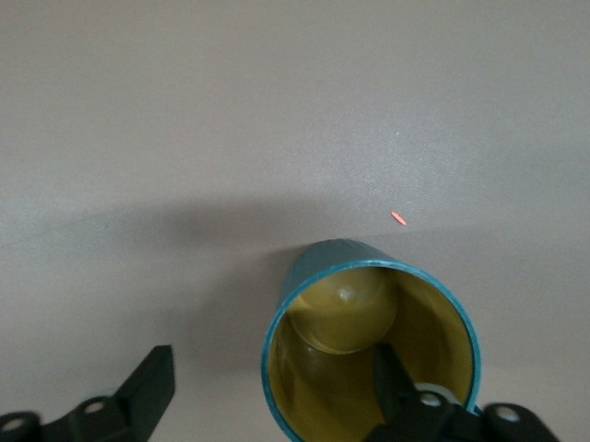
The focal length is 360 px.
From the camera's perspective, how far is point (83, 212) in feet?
0.747

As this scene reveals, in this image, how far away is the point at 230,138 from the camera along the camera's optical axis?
22.3cm

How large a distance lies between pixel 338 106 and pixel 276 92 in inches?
1.57

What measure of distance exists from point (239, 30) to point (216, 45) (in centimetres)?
1.7

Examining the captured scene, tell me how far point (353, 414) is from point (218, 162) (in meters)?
0.161

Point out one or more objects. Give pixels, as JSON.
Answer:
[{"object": "cup", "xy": [369, 346]}]

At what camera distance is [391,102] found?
0.220 metres

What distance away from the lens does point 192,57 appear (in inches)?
8.70

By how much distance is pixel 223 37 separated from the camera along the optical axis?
22.0cm

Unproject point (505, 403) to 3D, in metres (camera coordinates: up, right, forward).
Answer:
(-0.051, 0.059, 0.100)

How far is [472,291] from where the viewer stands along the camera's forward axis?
22.6 cm

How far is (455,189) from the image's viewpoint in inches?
8.75

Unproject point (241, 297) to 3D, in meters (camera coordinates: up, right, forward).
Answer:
(-0.048, -0.036, 0.229)

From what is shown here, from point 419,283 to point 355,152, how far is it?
0.293 feet

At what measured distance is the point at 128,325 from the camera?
23.1cm
